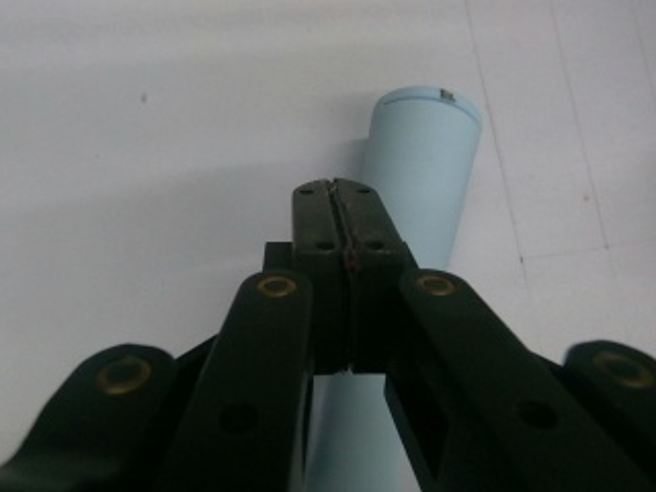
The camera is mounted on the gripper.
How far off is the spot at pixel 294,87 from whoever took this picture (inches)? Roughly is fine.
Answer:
6 inches
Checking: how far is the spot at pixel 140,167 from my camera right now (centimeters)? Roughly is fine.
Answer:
13 centimeters
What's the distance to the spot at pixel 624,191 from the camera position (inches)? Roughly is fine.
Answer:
6 inches
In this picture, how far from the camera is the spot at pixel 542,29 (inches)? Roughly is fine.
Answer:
6 inches
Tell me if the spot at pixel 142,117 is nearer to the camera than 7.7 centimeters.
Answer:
no
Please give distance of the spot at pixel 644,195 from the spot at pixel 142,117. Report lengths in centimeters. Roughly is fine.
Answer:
17 centimeters
